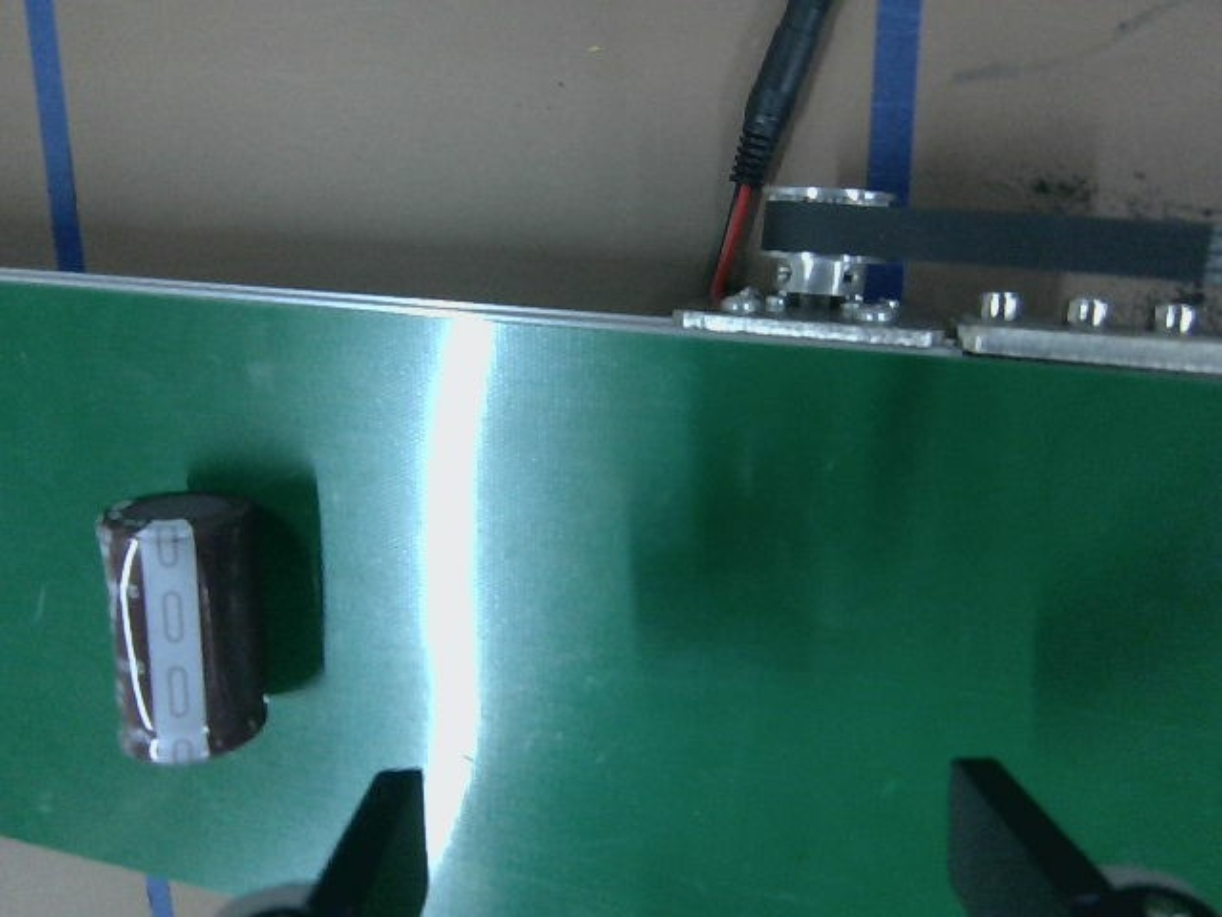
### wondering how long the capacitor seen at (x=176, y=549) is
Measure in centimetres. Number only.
5.9

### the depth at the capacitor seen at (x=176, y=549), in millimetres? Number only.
181

